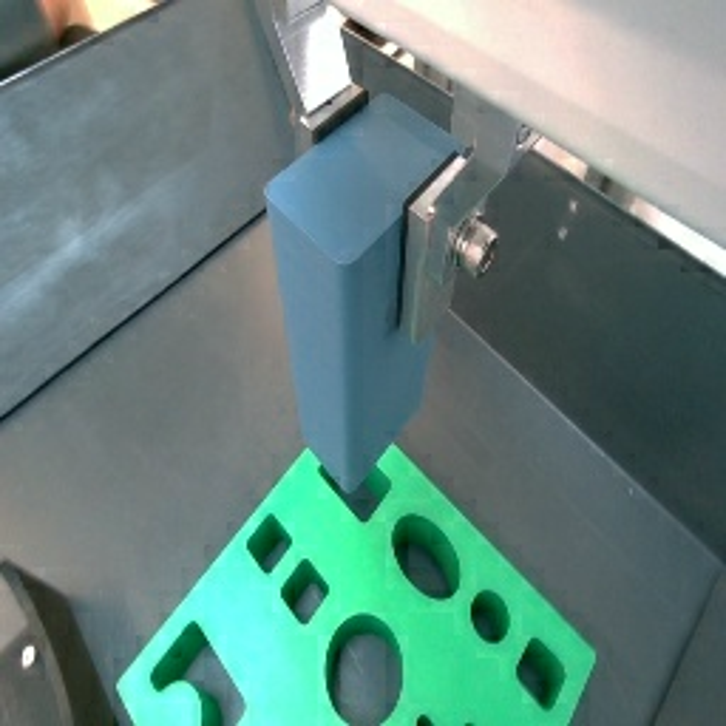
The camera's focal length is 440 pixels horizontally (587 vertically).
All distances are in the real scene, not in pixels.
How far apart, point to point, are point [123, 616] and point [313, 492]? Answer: ~17.8 centimeters
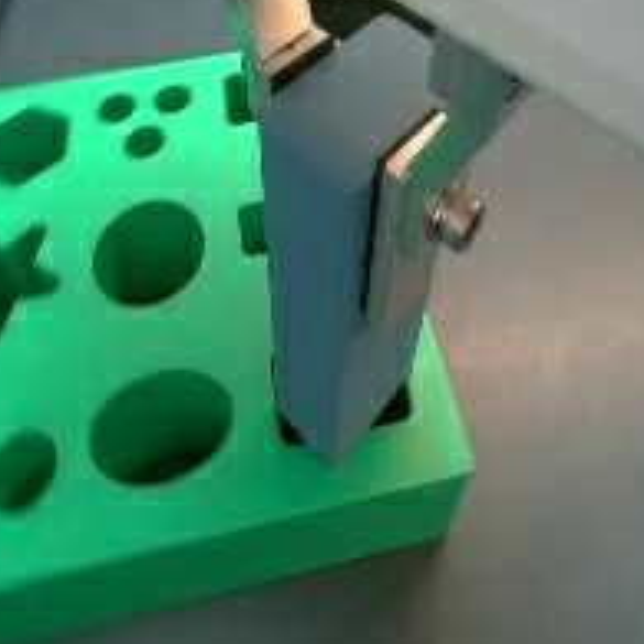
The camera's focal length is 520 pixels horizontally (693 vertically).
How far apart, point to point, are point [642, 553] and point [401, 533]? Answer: ~11.0 centimeters
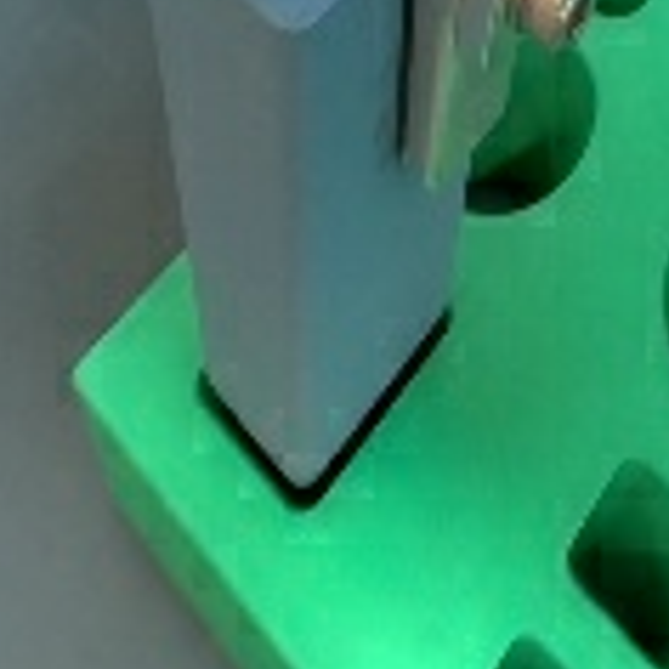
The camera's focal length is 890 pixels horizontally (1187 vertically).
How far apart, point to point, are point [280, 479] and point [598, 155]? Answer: ~10.3 centimeters
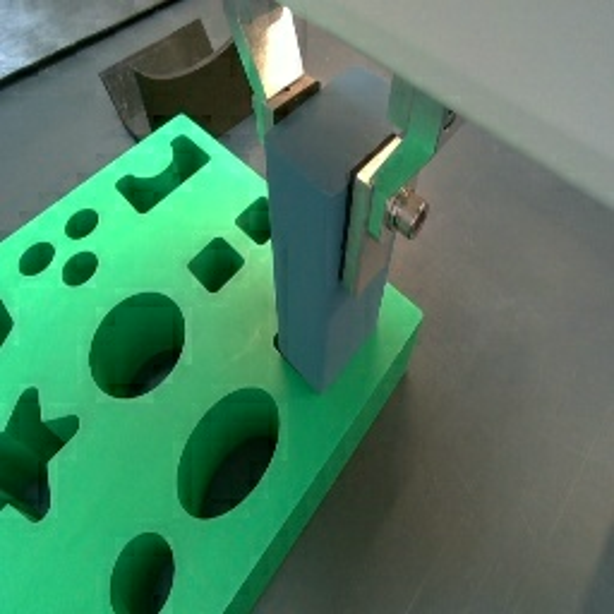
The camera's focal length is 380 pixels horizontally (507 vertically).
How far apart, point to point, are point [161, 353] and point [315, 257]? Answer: ~16.4 centimeters
